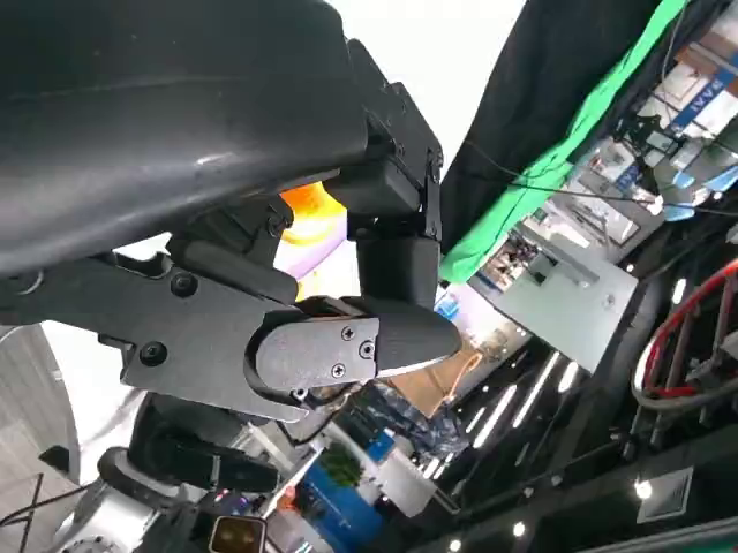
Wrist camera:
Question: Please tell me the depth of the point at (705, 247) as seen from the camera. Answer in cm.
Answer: 487.5 centimeters

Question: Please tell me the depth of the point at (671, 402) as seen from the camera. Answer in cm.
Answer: 332.9 centimeters

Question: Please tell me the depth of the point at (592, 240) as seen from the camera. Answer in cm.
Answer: 579.7 centimeters

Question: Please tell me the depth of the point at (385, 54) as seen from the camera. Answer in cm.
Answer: 32.7 centimeters

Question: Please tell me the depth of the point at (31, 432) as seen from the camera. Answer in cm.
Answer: 154.4 centimeters

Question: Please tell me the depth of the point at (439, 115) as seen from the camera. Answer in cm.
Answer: 51.1 centimeters

